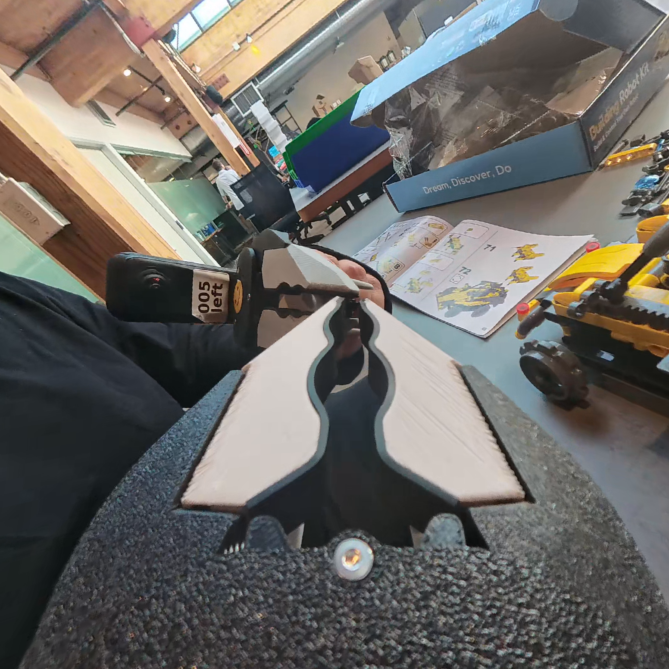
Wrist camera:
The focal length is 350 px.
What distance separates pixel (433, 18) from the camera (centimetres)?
About 468.1cm.
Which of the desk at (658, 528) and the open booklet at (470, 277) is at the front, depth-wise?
the desk
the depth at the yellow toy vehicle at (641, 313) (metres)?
Looks like 0.139m.
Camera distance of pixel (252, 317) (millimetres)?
Roughly 245mm from the viewpoint.
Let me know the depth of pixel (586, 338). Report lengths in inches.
It's roughly 7.0in from the lens.
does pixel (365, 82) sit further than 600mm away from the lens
yes
